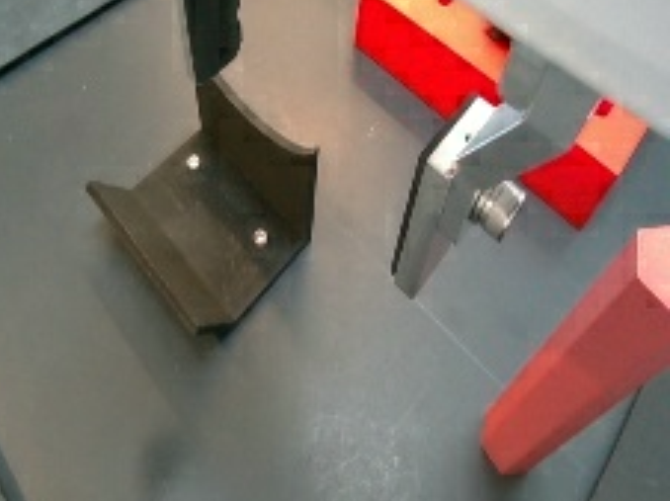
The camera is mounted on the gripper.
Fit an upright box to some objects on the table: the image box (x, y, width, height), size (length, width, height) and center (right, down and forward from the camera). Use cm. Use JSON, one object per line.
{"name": "black metal bracket", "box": [89, 80, 228, 255], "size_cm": [11.7, 10.4, 6.2], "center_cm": [-9.2, -2.6, 31.1]}

